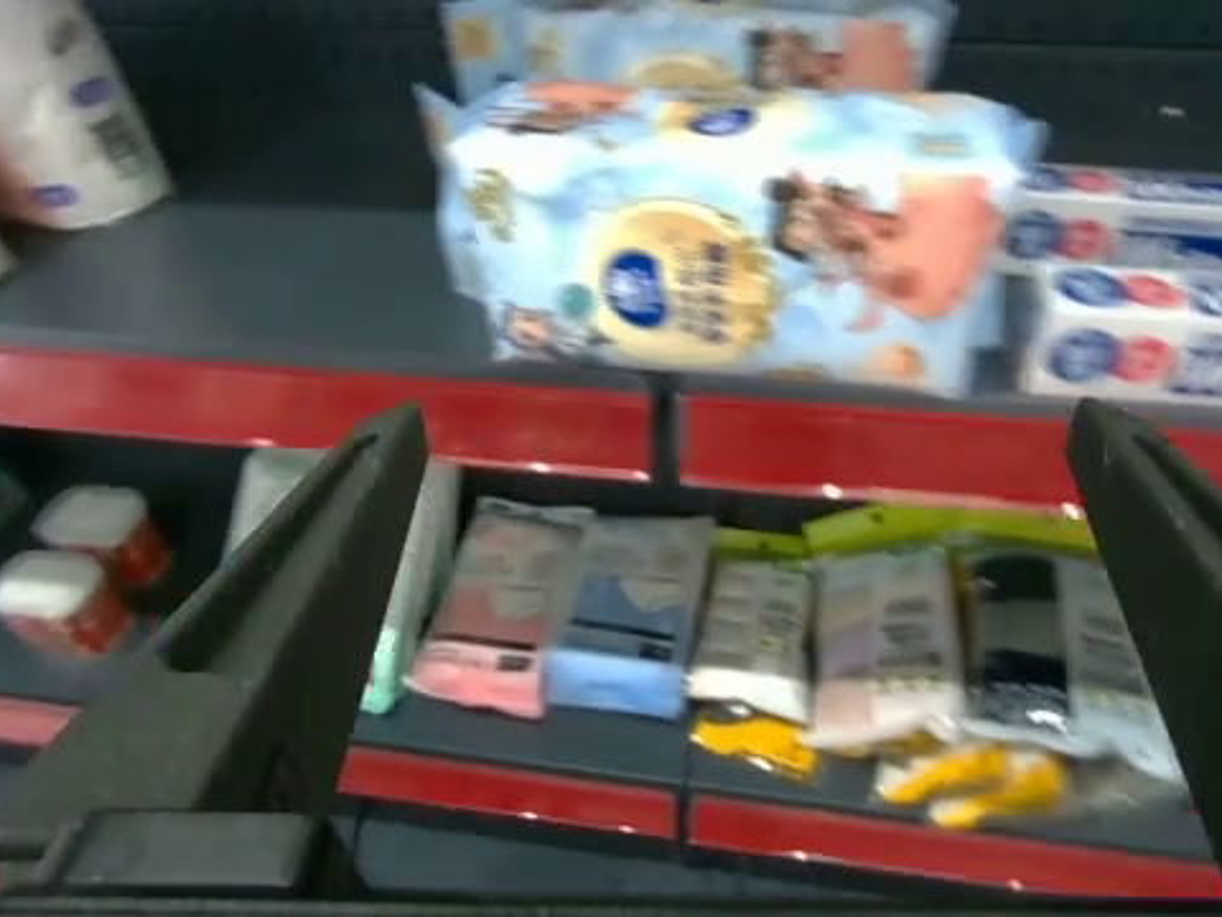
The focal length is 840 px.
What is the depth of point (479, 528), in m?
0.817
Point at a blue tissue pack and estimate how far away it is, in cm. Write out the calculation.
Pixel: (614, 661)
Opposite edges: (610, 709), (642, 518)
Apparent size = √((642 − 610)² + (709 − 518)²) = 194 px
Actual size ≈ 17.9 cm
Distance = focal length × actual size / apparent size = 840 × 17.9 / 194 = 77.5 cm
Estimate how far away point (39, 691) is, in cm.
75.7
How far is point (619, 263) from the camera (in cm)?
33.0
